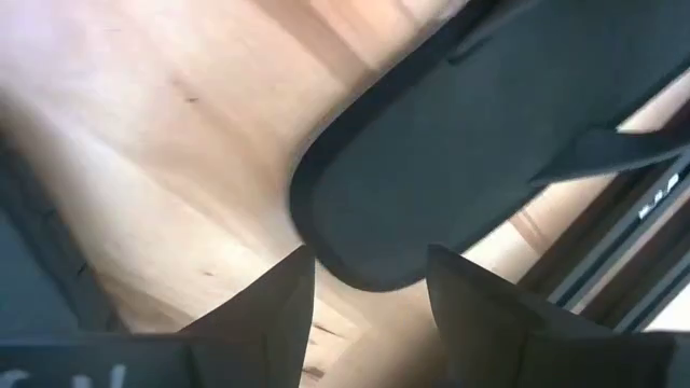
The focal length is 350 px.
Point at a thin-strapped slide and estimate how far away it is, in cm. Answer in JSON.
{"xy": [487, 120], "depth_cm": 15.6}
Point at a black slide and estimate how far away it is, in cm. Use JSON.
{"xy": [54, 300], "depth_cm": 12.6}
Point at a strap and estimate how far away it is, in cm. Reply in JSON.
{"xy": [605, 151], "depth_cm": 16.4}
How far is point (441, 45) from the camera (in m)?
0.14
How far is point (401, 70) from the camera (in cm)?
14.6
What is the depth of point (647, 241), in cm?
21.5
